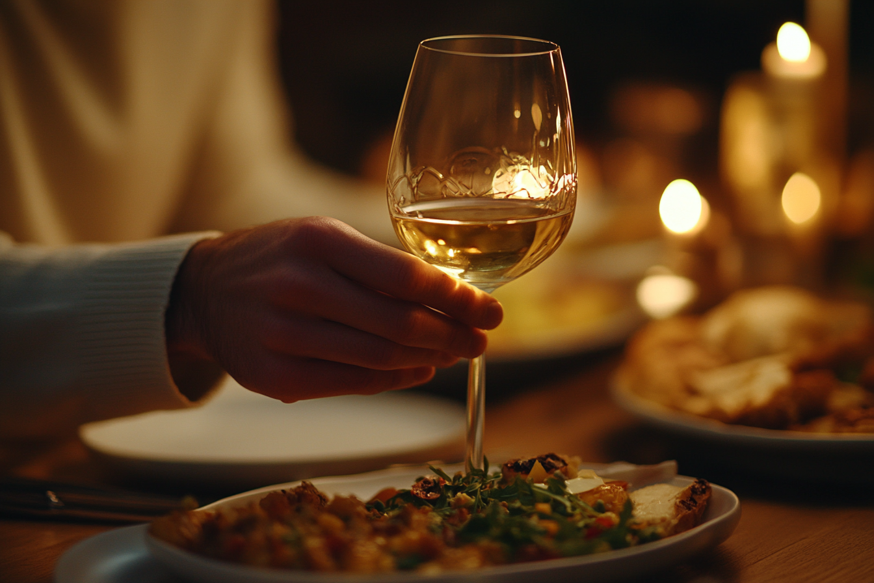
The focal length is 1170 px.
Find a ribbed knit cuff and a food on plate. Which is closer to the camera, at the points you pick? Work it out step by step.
Ribbed knit cuff: pixel (130, 327), depth: about 58.7 cm
Food on plate: pixel (442, 519), depth: about 45.6 cm
Comparison: 45.6 < 58.7
Answer: food on plate
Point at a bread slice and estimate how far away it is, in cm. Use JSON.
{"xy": [670, 506], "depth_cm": 46.7}
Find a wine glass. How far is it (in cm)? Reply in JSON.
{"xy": [482, 168], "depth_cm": 49.8}
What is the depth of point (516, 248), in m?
0.499
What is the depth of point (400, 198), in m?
0.509
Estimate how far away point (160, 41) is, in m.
1.061
